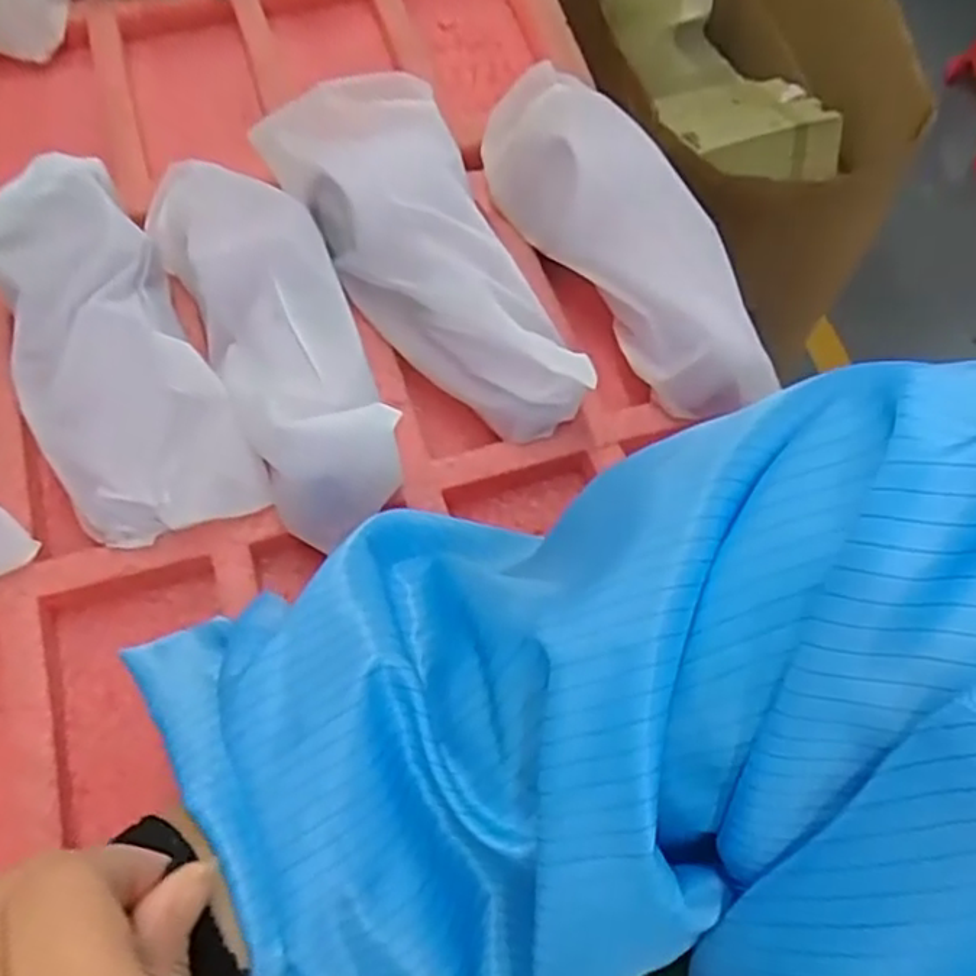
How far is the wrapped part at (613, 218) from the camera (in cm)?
39.5
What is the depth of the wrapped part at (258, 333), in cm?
35.6
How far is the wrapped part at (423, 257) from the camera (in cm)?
37.3
